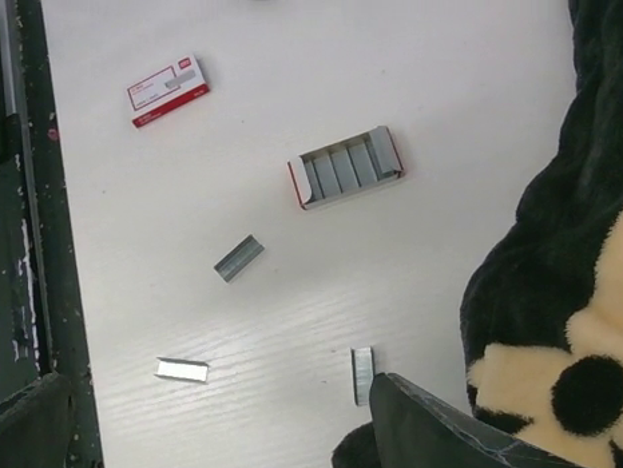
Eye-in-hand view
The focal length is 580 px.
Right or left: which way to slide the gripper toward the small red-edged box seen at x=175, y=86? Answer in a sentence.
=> The lateral correction needed for the small red-edged box seen at x=175, y=86 is to the left.
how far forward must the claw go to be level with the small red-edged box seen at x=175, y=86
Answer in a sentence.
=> The gripper's remaining advance to be level with the small red-edged box seen at x=175, y=86 is 35.8 cm.
